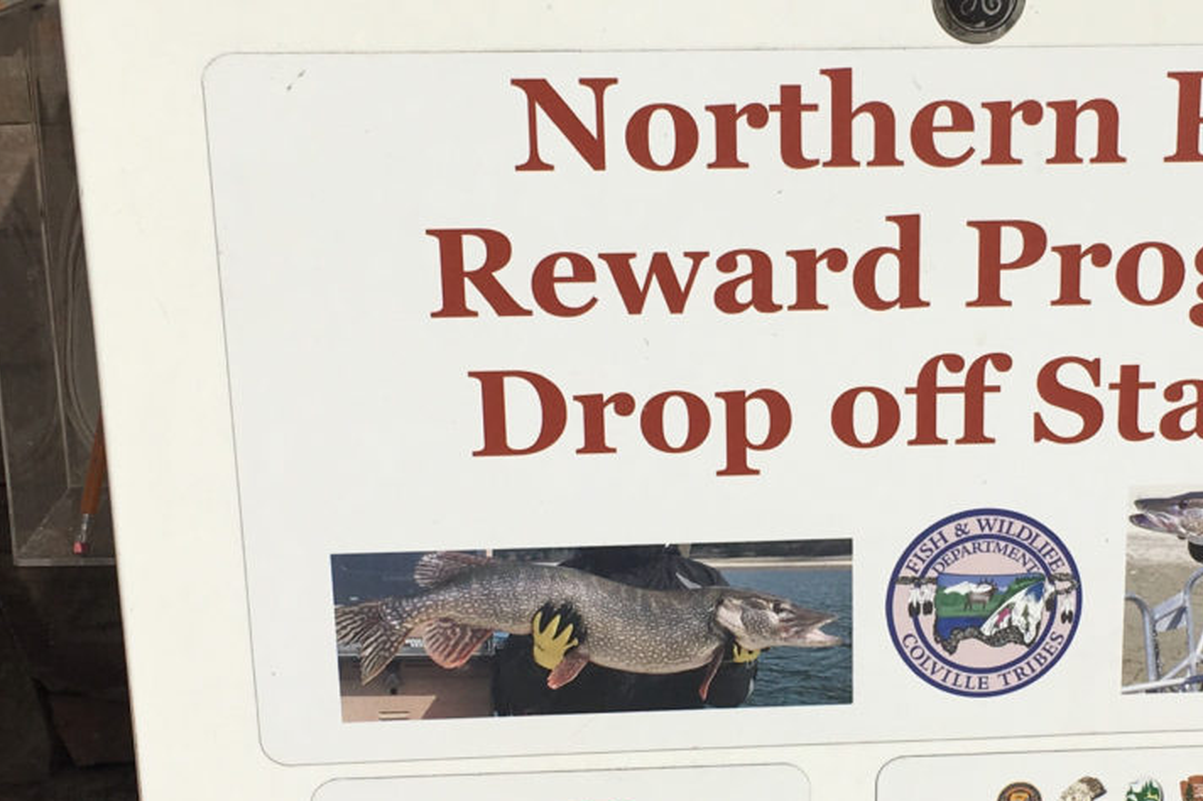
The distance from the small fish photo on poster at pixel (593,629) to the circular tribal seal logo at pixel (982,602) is 183 mm.
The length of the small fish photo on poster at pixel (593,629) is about 239 mm.
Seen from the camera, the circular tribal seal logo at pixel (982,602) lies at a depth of 1164 mm.
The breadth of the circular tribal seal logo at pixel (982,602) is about 94 mm.
